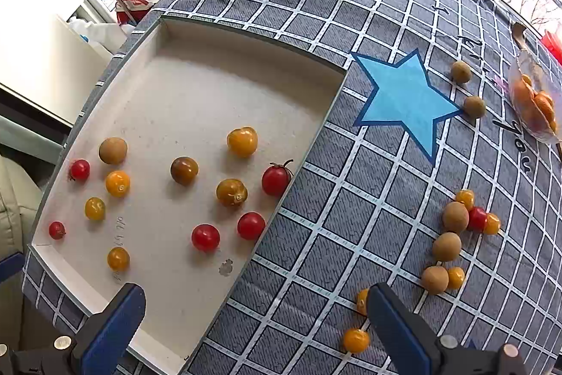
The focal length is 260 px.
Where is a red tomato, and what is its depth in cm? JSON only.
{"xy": [250, 224], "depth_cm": 19.7}
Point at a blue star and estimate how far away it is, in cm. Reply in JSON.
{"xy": [405, 99], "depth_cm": 21.2}
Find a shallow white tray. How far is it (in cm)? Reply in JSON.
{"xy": [195, 81], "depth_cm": 23.7}
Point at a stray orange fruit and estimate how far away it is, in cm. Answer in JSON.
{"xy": [355, 340], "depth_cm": 18.0}
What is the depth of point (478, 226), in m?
0.18
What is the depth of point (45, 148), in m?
0.71
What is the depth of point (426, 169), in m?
0.20
